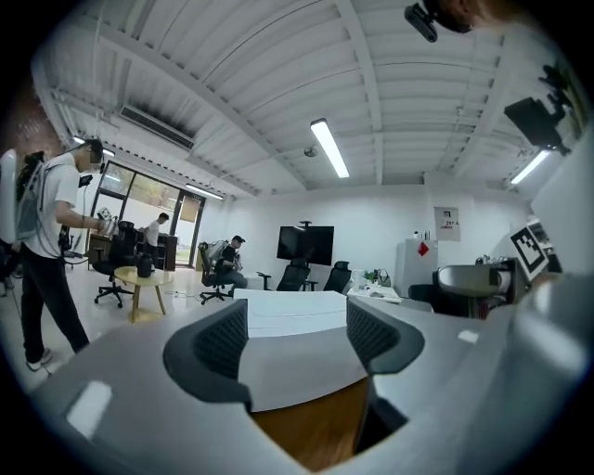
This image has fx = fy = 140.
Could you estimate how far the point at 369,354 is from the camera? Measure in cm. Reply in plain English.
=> From the lens, the point at 369,354 is about 5.6 cm away.
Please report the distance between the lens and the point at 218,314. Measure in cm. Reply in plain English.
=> In this image, the depth of the point at 218,314 is roughly 6.0 cm.
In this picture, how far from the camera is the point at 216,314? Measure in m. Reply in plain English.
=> The distance from the camera to the point at 216,314 is 0.061 m.
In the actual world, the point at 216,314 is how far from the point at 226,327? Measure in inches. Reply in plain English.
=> The point at 216,314 and the point at 226,327 sit about 0.4 in from each other.
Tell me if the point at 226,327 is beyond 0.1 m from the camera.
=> no
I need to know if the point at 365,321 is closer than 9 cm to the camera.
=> yes
